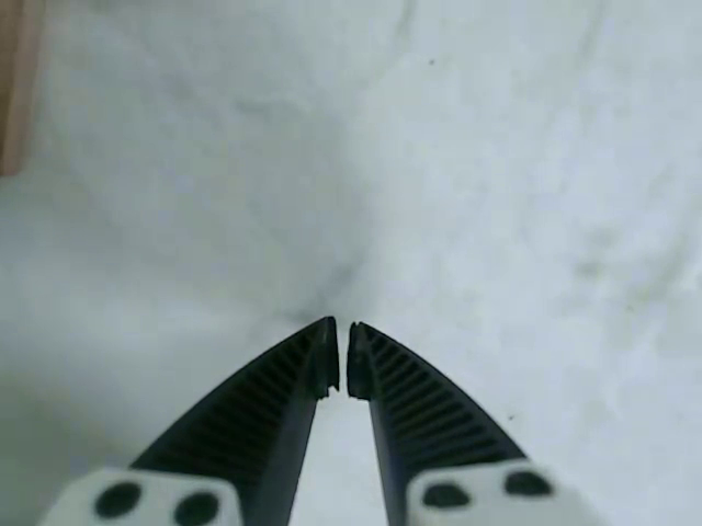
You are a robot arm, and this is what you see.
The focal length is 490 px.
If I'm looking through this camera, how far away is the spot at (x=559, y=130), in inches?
about 4 in
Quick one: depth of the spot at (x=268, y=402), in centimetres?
about 10 cm
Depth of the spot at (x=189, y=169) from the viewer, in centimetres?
about 11 cm
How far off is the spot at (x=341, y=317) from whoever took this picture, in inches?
about 5 in
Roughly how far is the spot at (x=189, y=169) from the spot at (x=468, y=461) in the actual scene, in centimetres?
about 8 cm
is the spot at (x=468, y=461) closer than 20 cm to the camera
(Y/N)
Y
